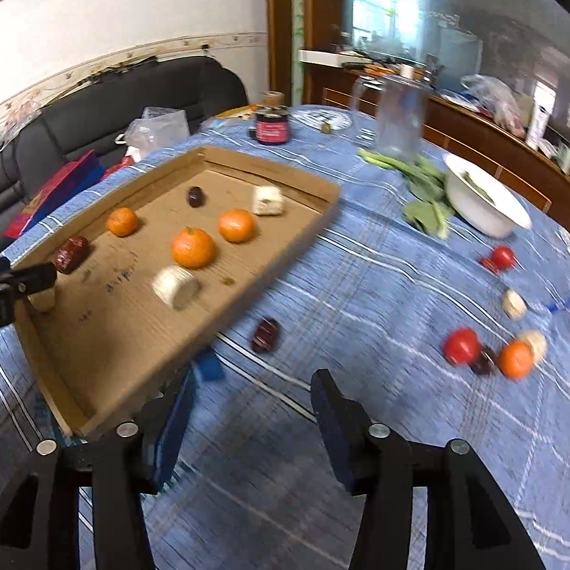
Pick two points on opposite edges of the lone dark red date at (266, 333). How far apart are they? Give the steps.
Physical size ≈ 2.7 cm
Edge pixels: (260, 354), (272, 317)
Apparent size = √((272 - 260)² + (354 - 317)²) = 39 px
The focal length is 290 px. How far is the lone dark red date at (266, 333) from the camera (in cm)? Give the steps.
Distance from the camera = focal length × physical size / apparent size = 290 × 2.7 / 39 = 20.1 cm
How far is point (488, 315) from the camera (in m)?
0.204
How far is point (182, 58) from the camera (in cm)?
91.9
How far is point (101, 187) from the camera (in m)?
0.349
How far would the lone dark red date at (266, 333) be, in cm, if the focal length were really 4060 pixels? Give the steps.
Distance from the camera = focal length × physical size / apparent size = 4060 × 2.7 / 39 = 281.1 cm
